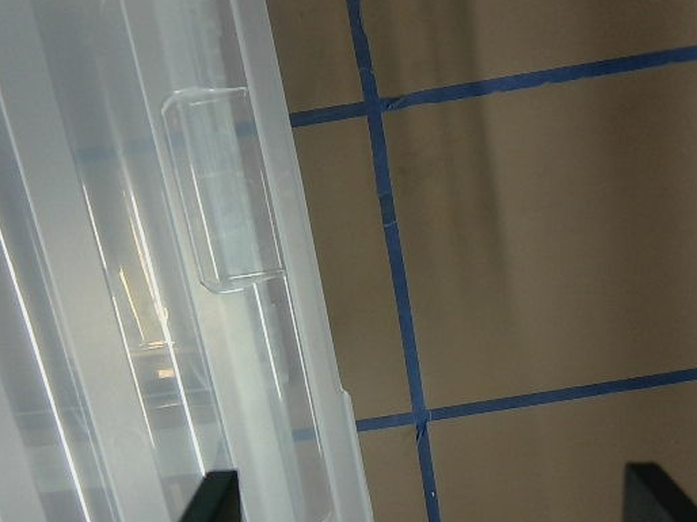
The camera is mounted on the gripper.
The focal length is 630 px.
depth of pixel (x=559, y=243)
(1) 32.4 inches
(2) 18.0 inches
2
What's the distance from my viewpoint to pixel (x=655, y=19)?
(1) 16.5 inches
(2) 32.3 inches
1
Judging from the image, how far is pixel (x=559, y=243) from pixel (x=362, y=19)?
(1) 16.6 inches
(2) 4.2 inches
(3) 8.3 inches
3
How far do you reckon pixel (x=562, y=218) is from pixel (x=418, y=338)?
(1) 2.8 inches
(2) 10.7 inches
(3) 5.4 inches
3
